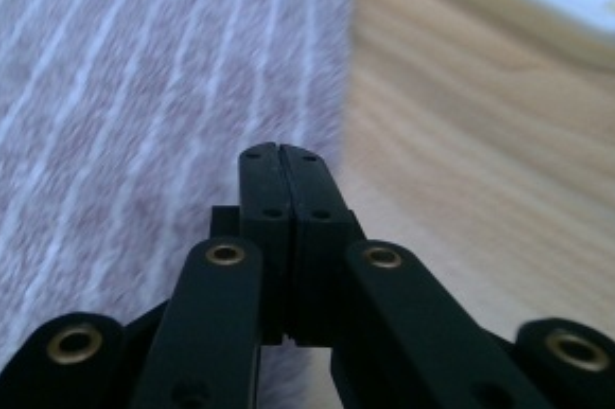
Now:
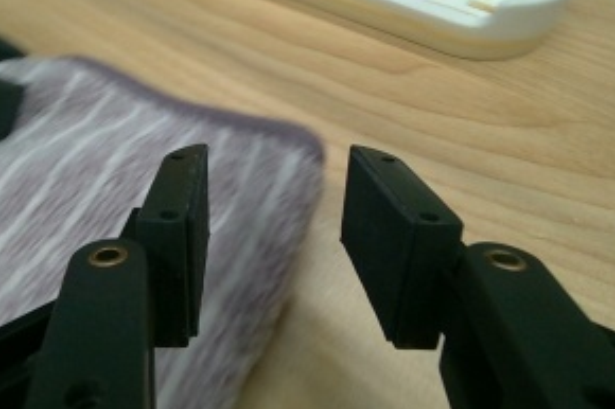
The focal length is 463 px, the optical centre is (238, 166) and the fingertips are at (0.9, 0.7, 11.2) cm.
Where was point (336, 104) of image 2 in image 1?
[436, 91]
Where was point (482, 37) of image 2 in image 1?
out of view
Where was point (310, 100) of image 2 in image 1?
[409, 81]
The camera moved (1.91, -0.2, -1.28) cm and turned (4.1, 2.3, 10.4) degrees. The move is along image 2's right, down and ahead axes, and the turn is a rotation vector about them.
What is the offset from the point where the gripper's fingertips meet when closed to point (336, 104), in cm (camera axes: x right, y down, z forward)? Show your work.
Match in image 1: (436, 91)
Lens distortion: small
With the camera's turn undone = (436, 91) rotated by (-4.1, -2.3, -10.4) degrees = (399, 94)
Shift in x = 399 - 336 = 63 px
Pixels from centre = 399 - 238 = 161 px
Depth = (focal length * move right - pixels from centre * move ahead) / shift = (463 * 1.91 - 161 * (-1.28)) / 63 = (884.33 - (-206.08)) / 63 = 1090.41 / 63 = 17.3 cm
Right of the camera = (x - centre x) * depth / focal length = (336 - 238) * 17.3 / 463 = 3.7 cm
Down from the camera = (y - centre y) * depth / focal length = (104 - 166) * 17.3 / 463 = -2.3 cm
From the fingertips = (right, down, depth) - fingertips = (3.7, -2.3, 17.3) - (0.9, 0.7, 11.2) = (2.8, -3.0, 6.1) cm
Between the fingers? no
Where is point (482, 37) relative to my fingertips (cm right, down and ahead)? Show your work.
Match in image 1: out of view, so can't triangulate
Depth ≈ 17.2 cm
Right of the camera = (x - centre x) * depth / focal length = (482 - 238) * 17.2 / 463 = 9.1 cm
Down from the camera = (y - centre y) * depth / focal length = (37 - 166) * 17.2 / 463 = -4.8 cm
From the fingertips = (right, down, depth) - fingertips = (9.1, -4.8, 17.2) - (0.9, 0.7, 11.2) = (8.2, -5.5, 6.0) cm
Between the fingers? no
